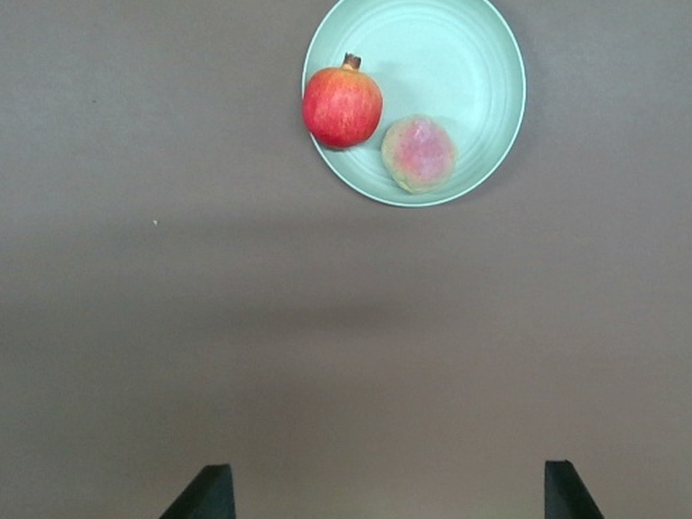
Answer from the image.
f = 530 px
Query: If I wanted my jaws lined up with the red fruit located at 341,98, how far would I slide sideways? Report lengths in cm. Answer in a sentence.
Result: The TCP must translate sideways to align with the red fruit located at 341,98, by 6.5 cm to the left.
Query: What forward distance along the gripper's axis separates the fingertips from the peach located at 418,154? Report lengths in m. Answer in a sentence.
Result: Measured along the approach axis, the fingertips are short of the peach located at 418,154 by 0.367 m.
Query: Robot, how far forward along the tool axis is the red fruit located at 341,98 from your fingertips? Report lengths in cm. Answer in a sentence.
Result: Counting only the direction the gripper points, the red fruit located at 341,98 is ahead of the jaw tips by 36.2 cm.
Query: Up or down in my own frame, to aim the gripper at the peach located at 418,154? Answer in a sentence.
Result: For pointing at the peach located at 418,154, the required vertical shift in gripper coordinates is up.
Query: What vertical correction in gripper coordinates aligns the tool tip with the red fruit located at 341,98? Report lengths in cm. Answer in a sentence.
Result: For the arm to point straight at the red fruit located at 341,98, its up/down shift in gripper coordinates is 19.1 cm up.
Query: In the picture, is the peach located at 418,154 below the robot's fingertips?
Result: No.
